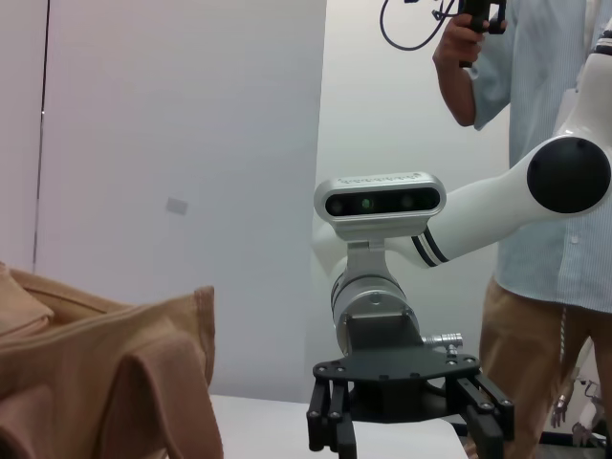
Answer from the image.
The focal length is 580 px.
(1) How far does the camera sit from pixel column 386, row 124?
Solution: About 187.4 centimeters
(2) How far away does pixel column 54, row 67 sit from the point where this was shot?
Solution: About 89.4 centimeters
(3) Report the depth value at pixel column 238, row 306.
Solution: About 88.9 centimeters
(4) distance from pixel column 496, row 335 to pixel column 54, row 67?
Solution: About 82.7 centimeters
